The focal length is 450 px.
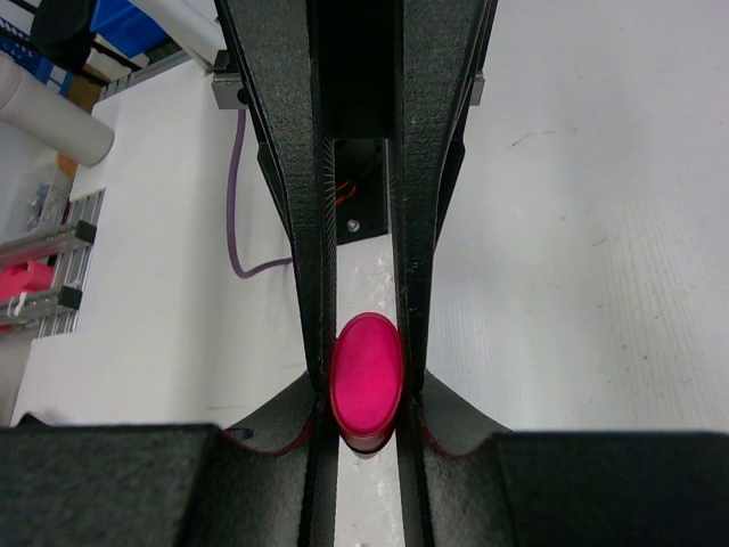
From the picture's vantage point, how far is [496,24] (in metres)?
0.506

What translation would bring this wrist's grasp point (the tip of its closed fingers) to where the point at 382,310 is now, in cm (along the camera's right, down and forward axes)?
(1.0, 1.1, 29.1)

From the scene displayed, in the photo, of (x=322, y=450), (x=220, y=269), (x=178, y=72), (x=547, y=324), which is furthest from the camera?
(x=178, y=72)

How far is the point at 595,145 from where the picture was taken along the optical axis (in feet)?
1.346

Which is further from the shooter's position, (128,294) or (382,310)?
(128,294)

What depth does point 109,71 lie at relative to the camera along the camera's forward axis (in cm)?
188.2

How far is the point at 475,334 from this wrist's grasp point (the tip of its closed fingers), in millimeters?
269

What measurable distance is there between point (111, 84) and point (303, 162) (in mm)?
975

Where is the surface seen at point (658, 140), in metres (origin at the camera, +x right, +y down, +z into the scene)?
(0.249, -0.122, 0.387)

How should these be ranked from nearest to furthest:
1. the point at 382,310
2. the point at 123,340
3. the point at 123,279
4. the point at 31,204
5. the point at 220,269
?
the point at 382,310
the point at 220,269
the point at 123,340
the point at 123,279
the point at 31,204

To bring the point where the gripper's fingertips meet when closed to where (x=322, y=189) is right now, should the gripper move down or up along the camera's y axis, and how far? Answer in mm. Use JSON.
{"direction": "up", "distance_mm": 35}

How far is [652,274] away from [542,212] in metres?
0.104

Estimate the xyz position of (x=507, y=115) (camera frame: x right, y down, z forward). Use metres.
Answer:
(0.138, -0.170, 0.460)

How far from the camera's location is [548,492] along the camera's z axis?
31 mm

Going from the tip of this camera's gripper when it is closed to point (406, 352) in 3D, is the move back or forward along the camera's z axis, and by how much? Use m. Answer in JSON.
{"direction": "back", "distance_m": 0.054}

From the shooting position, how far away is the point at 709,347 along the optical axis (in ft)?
1.064

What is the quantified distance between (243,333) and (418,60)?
465mm

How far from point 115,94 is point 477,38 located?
0.945 meters

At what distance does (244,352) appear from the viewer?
1.631 ft

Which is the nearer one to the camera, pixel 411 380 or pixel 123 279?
pixel 411 380

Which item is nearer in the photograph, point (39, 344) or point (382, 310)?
point (382, 310)

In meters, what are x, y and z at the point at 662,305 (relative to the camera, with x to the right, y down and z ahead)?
(0.225, 0.020, 0.345)

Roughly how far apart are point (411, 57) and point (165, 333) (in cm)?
56.2

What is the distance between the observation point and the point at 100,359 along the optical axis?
0.600 metres

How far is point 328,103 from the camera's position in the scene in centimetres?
12.6

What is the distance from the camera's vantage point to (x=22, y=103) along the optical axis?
641 millimetres

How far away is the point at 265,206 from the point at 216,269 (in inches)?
3.92
